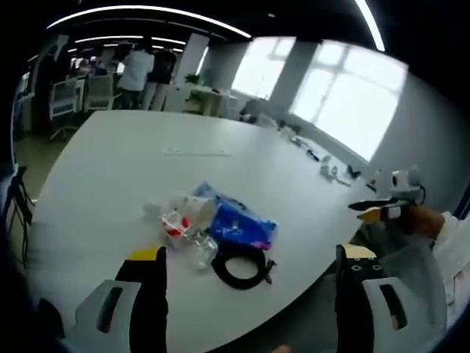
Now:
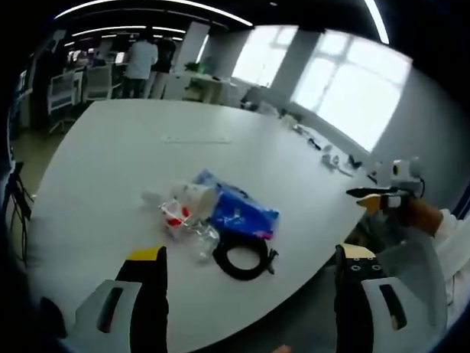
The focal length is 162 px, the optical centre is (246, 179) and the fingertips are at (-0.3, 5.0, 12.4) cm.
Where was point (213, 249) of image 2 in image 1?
[212, 258]
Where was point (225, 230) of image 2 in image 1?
[224, 240]
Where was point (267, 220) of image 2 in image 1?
[264, 231]
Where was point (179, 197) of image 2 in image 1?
[179, 209]
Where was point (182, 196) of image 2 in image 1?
[182, 207]
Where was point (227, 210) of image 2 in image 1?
[226, 221]
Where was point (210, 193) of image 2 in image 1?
[209, 204]
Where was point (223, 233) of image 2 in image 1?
[222, 244]
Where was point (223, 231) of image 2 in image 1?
[222, 242]
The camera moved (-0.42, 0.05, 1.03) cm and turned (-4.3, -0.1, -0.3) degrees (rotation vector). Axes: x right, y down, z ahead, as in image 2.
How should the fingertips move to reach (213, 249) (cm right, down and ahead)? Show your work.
Same point in image 1: (212, 258)
Lens distortion: small
With the camera's turn undone = (212, 258) rotated by (4.3, 0.1, 0.3) degrees = (213, 243)
Disparity in y = 243 - 249 = -6 px, too small to triangulate
Estimated depth: about 28.2 cm
Right of the camera: about -6.2 cm
Down from the camera: about 13.1 cm
Offset = (right, down, depth) - fingertips = (-6.2, 13.1, 28.2) - (-0.3, 5.0, 12.4) = (-5.9, 8.1, 15.8) cm
Is that point where the fingertips would close? no
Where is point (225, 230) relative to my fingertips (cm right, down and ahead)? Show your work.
Same point in image 1: (224, 240)
Lens distortion: small
With the camera's turn undone = (224, 240) rotated by (4.3, 0.1, 0.3) degrees = (225, 226)
Disparity in y = 226 - 230 = -4 px, too small to triangulate
Estimated depth: about 31.8 cm
Right of the camera: about -4.2 cm
Down from the camera: about 10.3 cm
Offset = (right, down, depth) - fingertips = (-4.2, 10.3, 31.8) - (-0.3, 5.0, 12.4) = (-3.9, 5.3, 19.4) cm
Is that point where the fingertips would close? no
